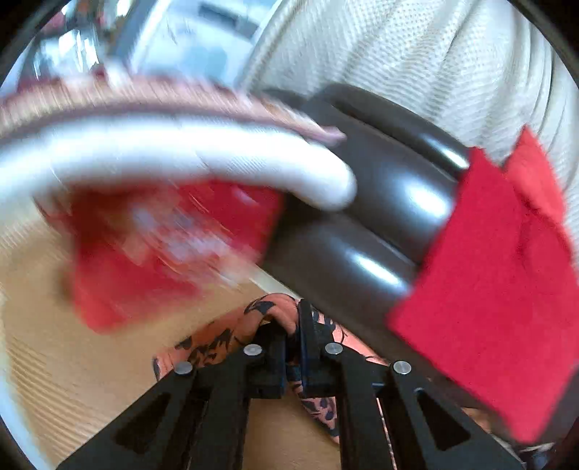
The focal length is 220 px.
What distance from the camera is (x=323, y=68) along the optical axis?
549 mm

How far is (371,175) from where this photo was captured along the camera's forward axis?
390 mm

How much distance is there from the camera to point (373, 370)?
68mm

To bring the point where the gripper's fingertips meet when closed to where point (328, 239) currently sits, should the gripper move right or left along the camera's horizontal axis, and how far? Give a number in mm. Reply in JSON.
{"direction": "right", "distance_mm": 70}

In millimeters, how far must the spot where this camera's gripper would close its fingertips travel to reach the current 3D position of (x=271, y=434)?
154

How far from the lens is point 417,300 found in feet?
1.094

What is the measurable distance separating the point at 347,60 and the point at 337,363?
2.589 ft

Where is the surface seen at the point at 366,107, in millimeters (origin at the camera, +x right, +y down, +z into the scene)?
(183, -336, 433)

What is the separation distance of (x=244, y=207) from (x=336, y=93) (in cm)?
43.9

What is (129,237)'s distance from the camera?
0.160 m

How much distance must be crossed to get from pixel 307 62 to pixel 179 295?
0.776 metres

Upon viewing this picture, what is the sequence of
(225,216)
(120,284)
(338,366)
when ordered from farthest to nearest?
(225,216), (120,284), (338,366)

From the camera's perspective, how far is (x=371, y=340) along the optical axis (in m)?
0.375

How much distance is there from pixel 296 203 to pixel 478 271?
359mm

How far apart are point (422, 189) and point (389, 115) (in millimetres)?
203

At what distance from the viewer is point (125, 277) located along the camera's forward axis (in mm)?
175

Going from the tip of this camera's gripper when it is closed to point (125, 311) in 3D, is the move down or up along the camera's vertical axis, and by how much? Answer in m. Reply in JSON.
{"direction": "down", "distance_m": 0.035}

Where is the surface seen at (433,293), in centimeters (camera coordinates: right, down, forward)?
(24.5, 7.8, 31.6)

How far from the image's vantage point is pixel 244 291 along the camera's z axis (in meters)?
0.326

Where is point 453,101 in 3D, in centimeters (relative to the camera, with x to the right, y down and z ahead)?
(49.5, -44.1, 41.8)

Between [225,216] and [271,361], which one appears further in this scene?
[225,216]

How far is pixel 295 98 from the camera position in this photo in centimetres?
52.6

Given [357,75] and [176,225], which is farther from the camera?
[357,75]

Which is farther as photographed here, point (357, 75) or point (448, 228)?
point (357, 75)

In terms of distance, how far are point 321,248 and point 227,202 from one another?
21.0 cm

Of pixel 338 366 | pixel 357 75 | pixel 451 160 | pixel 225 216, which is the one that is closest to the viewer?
pixel 338 366

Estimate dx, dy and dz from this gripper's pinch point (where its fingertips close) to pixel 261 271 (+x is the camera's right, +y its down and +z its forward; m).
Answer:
(-0.049, 0.008, 0.263)
